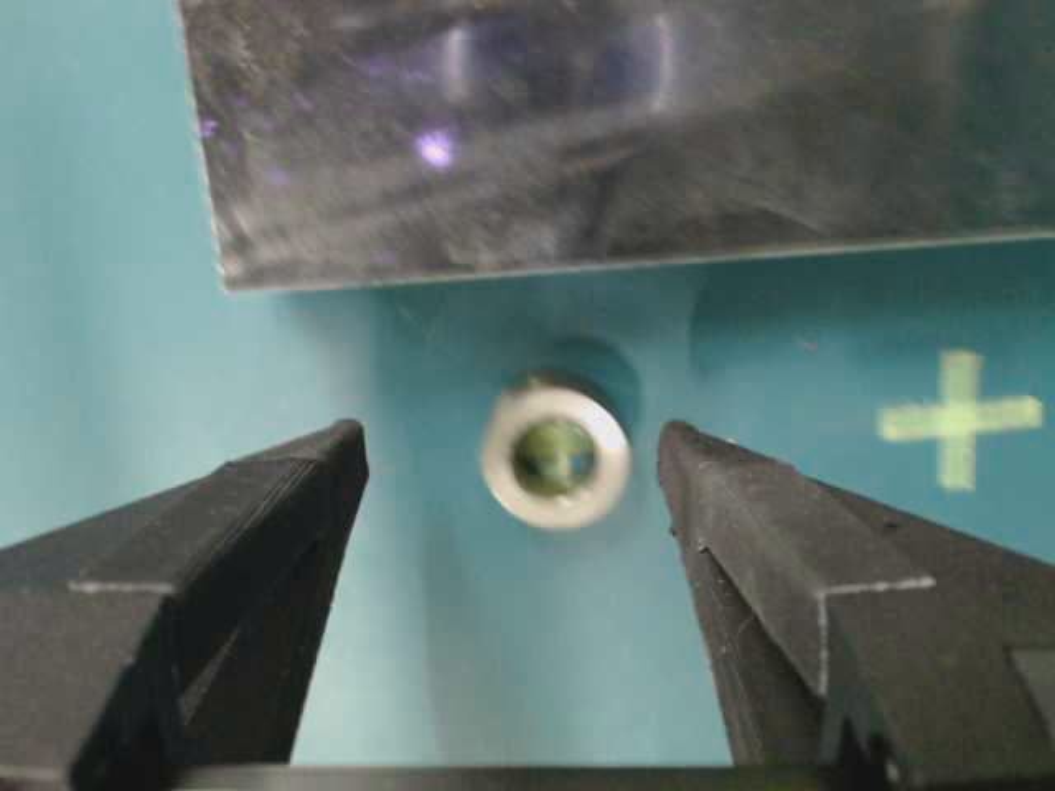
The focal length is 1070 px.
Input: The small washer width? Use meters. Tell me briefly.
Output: Looks like 0.026 metres.
